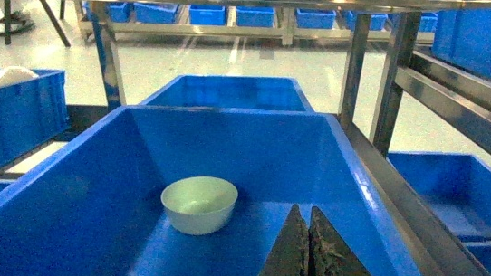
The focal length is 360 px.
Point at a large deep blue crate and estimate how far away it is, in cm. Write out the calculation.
Pixel: (20, 116)
Endpoints: (5, 87), (28, 151)
Apparent span = √((28 - 5)² + (151 - 87)²) = 68 px
Physical span ≈ 16.2 cm
Distance from the camera = focal length × physical span / apparent span = 360 × 16.2 / 68 = 85.8 cm
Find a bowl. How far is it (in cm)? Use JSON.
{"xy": [198, 204], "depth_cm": 61.7}
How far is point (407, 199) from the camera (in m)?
0.654
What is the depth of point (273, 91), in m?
1.036
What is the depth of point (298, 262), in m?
0.075
